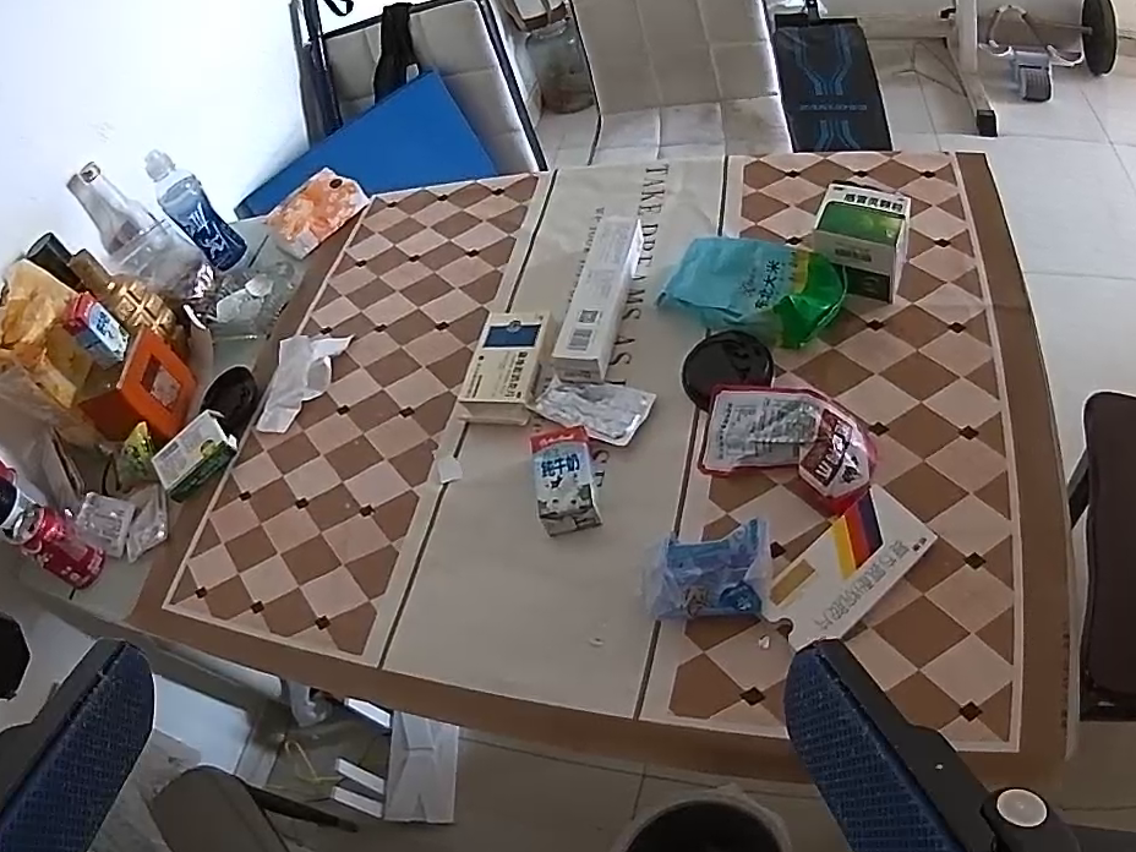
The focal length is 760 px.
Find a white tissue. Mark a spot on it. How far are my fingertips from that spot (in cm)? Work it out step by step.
Where the fingertips would meet: pixel (482, 633), depth: about 12.9 cm
White tissue: pixel (299, 375), depth: about 79.5 cm
Forward = object depth - fingertip depth = 79.5 - 12.9 = 66.6 cm
Right of the fingertips: about -19.0 cm
Down from the fingertips: about -8.9 cm
Distance = sqrt(forward^2 + right^2 + down^2) = sqrt(66.6^2 + (-19.0)^2 + (-8.9)^2) = 69.8 cm
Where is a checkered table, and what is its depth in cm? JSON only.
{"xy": [1001, 577], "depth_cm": 43.5}
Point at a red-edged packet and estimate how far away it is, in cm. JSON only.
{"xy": [769, 431], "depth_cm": 57.0}
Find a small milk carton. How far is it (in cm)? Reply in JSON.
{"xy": [564, 480], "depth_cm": 60.0}
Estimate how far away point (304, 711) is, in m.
1.20
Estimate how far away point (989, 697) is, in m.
0.39
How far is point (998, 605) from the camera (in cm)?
42.5
